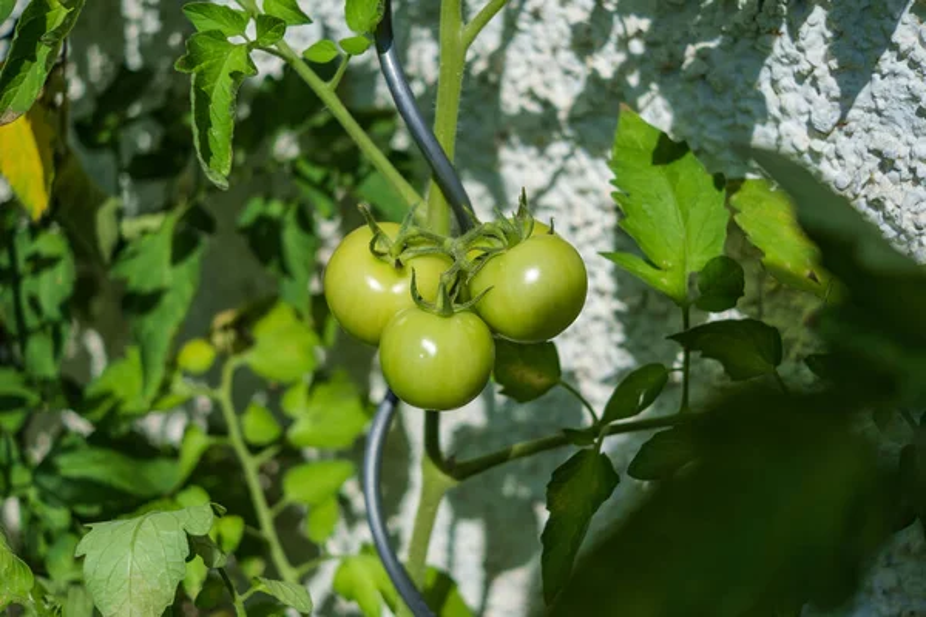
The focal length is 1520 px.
Tell me the distance from the viewpoint to the tomato cluster at pixel column 451, row 300. (Unit: inches) A rough figure will do. Write numbers in words.
Answer: Twenty-two inches.
depth from camera for the green leaf at pixel column 664, row 207
(Unit: inches) A rough figure will do. Write numbers in words.
Answer: Twenty-five inches.
The plant stem at pixel column 553, row 445 closer than 10 inches to the lens? Write 1 for yes and 0 for no.
Answer: 0
